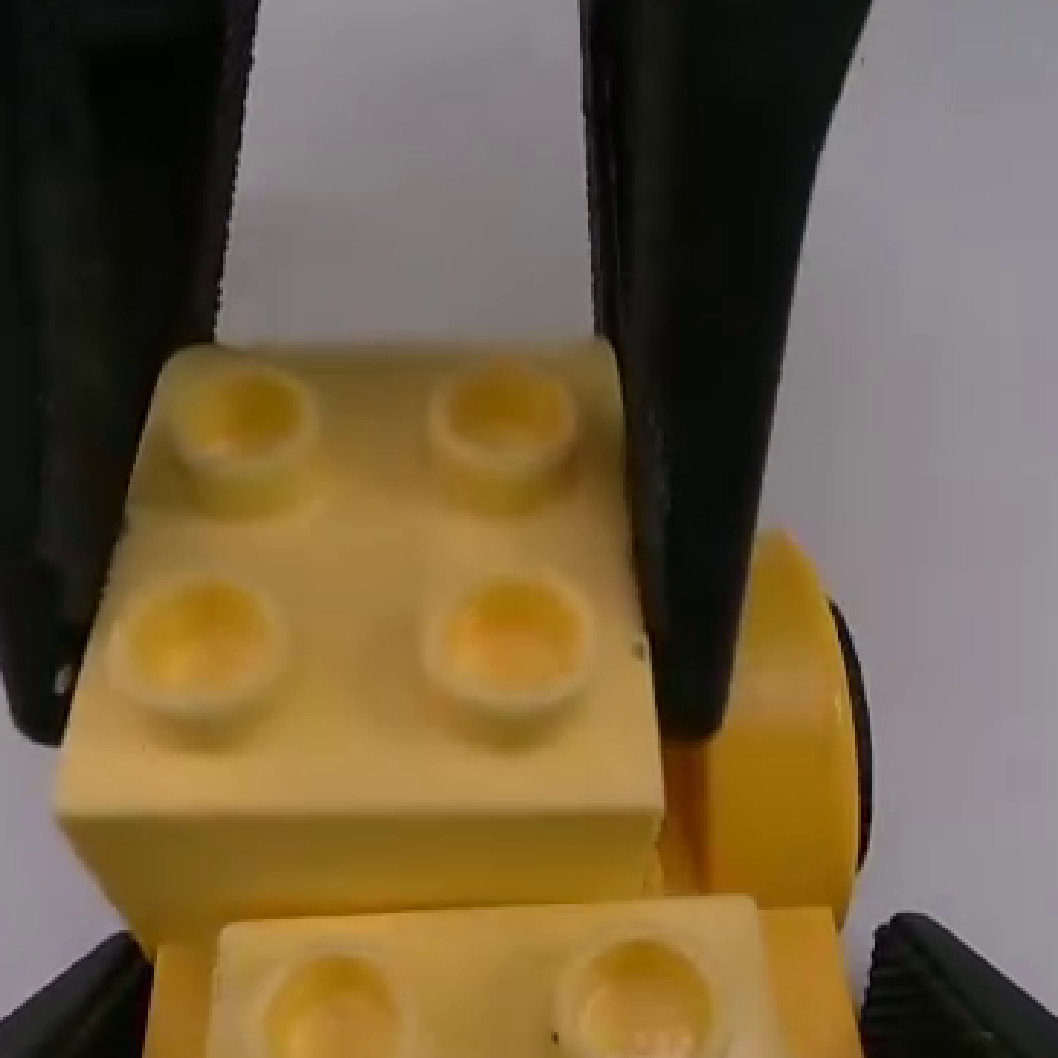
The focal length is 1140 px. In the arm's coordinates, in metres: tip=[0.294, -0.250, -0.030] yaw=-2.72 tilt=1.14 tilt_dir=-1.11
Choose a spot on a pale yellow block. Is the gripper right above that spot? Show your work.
Pale yellow block: at (360, 775)
Going straight down, the gripper lands at: (520, 989)
Gap right in the image ≈ -0.006 m
Gap up in the image ≈ -0.001 m
Image right, in the arm's axes = (cos(yaw), sin(yaw)) = (cos(-2.72), sin(-2.72)) = (-0.912, -0.409)
Image up, in the arm's axes = (-sin(yaw), cos(yaw)) = (0.409, -0.912)
Move = gap right × image right + gap up × image up = -0.006 × (-0.912, -0.409) + (-0.001) × (0.409, -0.912) = (0.005, 0.003) m
Target = tip + move = (0.294, -0.250) + (0.005, 0.003) = (0.299, -0.247) m
Length of the move = √(0.005² + 0.003²) = 0.006 m
Lined up (within 0.02 m)? 0.006 < 0.02, so yes
